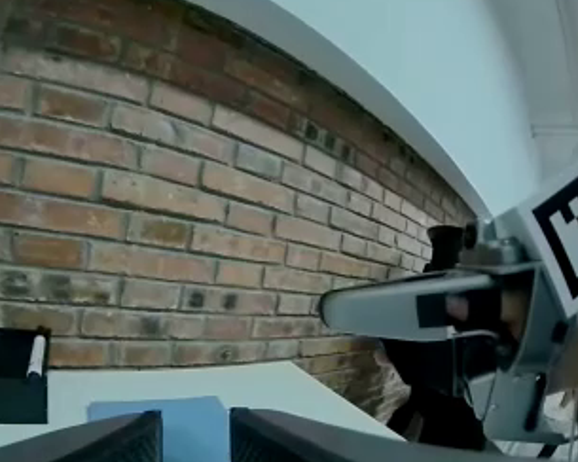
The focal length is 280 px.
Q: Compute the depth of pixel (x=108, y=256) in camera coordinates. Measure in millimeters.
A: 400
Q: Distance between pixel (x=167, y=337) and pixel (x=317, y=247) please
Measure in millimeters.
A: 424
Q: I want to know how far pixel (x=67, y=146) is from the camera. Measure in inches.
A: 13.6
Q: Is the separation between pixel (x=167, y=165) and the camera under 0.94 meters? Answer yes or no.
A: yes
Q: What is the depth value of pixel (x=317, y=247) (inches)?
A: 29.1
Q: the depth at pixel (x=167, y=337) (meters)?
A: 0.481
